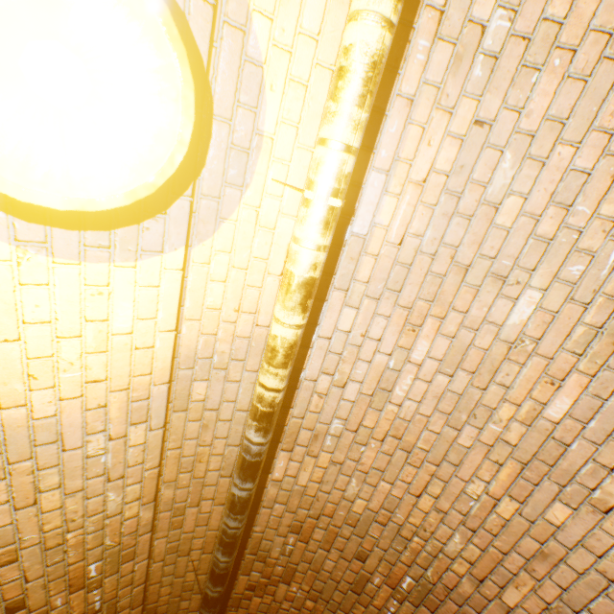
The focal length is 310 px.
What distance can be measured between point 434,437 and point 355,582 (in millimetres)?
1635

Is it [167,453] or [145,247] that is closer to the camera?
[145,247]

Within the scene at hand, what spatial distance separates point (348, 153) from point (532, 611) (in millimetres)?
2770

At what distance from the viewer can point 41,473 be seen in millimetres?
1434

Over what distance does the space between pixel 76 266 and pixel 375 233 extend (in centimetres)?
130

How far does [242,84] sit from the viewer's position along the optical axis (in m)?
1.22

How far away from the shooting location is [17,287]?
3.49 feet

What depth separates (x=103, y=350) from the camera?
133cm

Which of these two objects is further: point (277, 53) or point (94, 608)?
point (94, 608)

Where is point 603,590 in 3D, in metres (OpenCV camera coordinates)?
(1.56, 1.49, 1.61)

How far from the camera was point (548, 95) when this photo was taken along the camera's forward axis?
1.30 meters

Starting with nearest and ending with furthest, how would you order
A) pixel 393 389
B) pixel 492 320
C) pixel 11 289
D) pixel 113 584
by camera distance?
pixel 11 289 < pixel 492 320 < pixel 393 389 < pixel 113 584

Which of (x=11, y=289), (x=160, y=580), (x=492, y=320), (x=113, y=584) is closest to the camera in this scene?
(x=11, y=289)

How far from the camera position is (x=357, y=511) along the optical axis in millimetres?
2312

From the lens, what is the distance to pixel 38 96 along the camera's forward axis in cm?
65

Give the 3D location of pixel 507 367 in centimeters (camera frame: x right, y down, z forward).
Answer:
(110, 33, 167)

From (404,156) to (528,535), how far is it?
2253 mm

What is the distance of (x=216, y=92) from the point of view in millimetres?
1200

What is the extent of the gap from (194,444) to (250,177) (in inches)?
65.9

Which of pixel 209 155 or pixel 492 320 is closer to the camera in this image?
pixel 209 155

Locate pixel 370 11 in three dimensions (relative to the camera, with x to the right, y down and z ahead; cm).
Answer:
(18, -83, 86)

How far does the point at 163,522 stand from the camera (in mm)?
2232

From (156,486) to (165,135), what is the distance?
2.00 m
